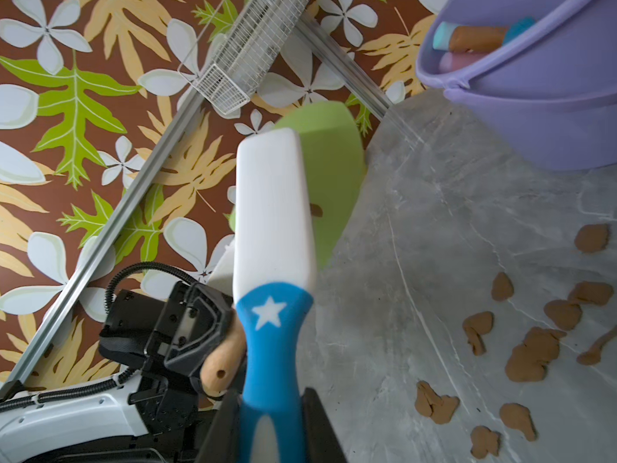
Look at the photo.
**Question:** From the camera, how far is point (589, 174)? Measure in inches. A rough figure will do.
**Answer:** 14 inches.

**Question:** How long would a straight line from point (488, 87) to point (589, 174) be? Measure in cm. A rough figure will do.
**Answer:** 16 centimeters.

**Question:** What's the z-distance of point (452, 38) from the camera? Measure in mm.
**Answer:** 327 millimeters.

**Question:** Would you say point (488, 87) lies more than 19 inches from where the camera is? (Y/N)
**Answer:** N.

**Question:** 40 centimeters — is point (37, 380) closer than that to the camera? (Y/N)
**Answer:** N.

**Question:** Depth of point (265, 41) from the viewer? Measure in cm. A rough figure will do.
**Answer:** 54 centimeters.

